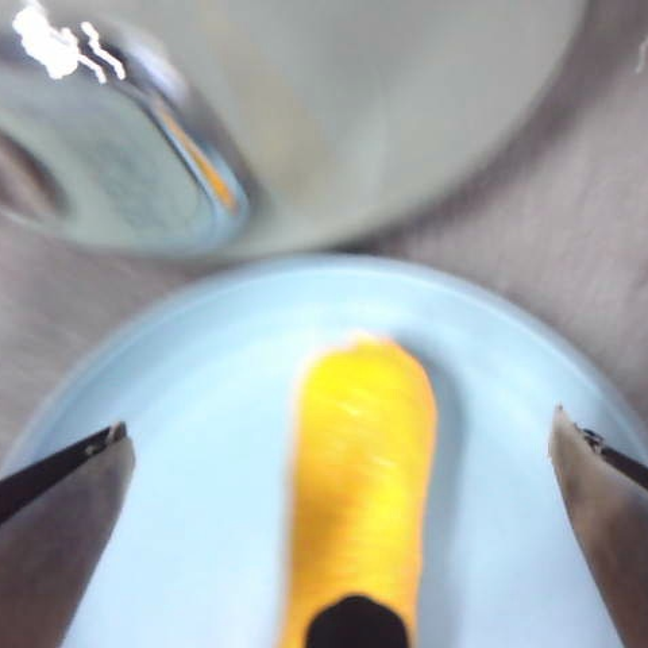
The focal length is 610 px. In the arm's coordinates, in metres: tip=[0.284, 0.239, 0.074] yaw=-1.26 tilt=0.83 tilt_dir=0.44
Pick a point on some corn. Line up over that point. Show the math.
Corn: pixel (362, 473)
Where the gripper would land: (363, 475)
Offset right in the picture: about -0.001 m
Offset up in the picture: about 0.000 m
Picture right, in the arm's axes = (cos(yaw), sin(yaw)) = (cos(-1.26), sin(-1.26)) = (0.306, -0.952)
Picture up, in the arm's axes = (-sin(yaw), cos(yaw)) = (0.952, 0.306)
Move = offset right * picture right + offset up * picture up = -0.001 * (0.306, -0.952) + 0.000 * (0.952, 0.306) = (0.000, 0.001) m
Target = tip + move = (0.284, 0.239) + (0.000, 0.001) = (0.284, 0.240) m
Distance to move = sqrt(0.000^2 + 0.001^2) = 0.001 m
Already lined up (within 0.02 m)? 0.001 < 0.02, so yes
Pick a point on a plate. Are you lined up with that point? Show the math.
Plate: pixel (189, 407)
Where the gripper would land: (363, 475)
Offset right in the picture: about -0.063 m
Offset up in the picture: about 0.029 m
Picture right, in the arm's axes = (cos(yaw), sin(yaw)) = (cos(-1.26), sin(-1.26)) = (0.306, -0.952)
Picture up, in the arm's axes = (-sin(yaw), cos(yaw)) = (0.952, 0.306)
Move = offset right * picture right + offset up * picture up = -0.063 * (0.306, -0.952) + 0.029 * (0.952, 0.306) = (0.008, 0.069) m
Target = tip + move = (0.284, 0.239) + (0.008, 0.069) = (0.292, 0.308) m
Distance to move = sqrt(0.008^2 + 0.069^2) = 0.069 m
Lined up (within 0.02 m)? 0.069 >= 0.02, so no
